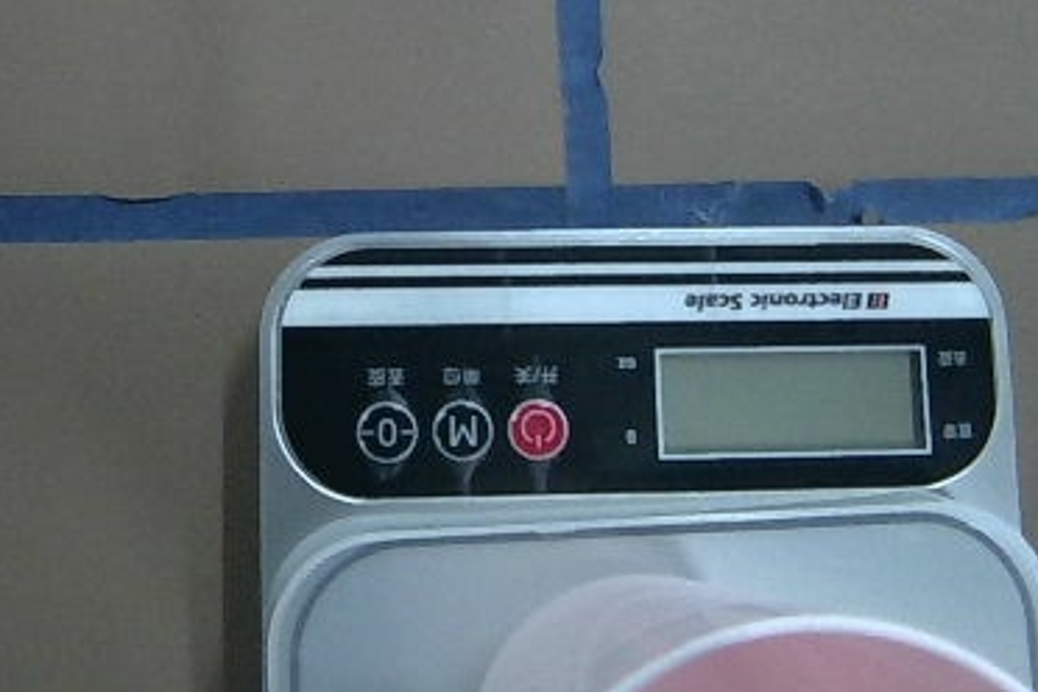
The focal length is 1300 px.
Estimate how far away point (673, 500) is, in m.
0.24
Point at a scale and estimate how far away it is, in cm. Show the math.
Location: (765, 414)
Edges: (264, 564), (1031, 550)
Apparent size = sqrt((1031 - 264)^2 + (564 - 550)^2) = 767 px
True size ≈ 14.1 cm
Depth = focal length * true size / apparent size = 1300 * 14.1 / 767 = 23.9 cm
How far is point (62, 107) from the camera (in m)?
0.27
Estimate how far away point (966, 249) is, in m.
0.28
